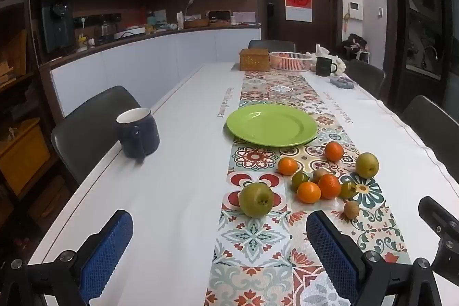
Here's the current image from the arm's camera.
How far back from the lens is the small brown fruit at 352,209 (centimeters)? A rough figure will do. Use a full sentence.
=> The camera is separated from the small brown fruit at 352,209 by 25 centimeters.
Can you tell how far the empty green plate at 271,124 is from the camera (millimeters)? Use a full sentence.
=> The camera sees the empty green plate at 271,124 at a depth of 506 millimeters.
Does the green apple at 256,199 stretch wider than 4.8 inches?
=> No
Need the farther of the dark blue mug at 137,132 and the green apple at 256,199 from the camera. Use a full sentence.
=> Between the dark blue mug at 137,132 and the green apple at 256,199, the object deeper in the scene is the dark blue mug.
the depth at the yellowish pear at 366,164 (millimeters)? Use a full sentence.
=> From the lens, the yellowish pear at 366,164 is about 307 millimeters away.
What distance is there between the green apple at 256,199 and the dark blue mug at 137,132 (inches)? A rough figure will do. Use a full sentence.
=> The Euclidean distance from the green apple at 256,199 to the dark blue mug at 137,132 measures 10 inches.
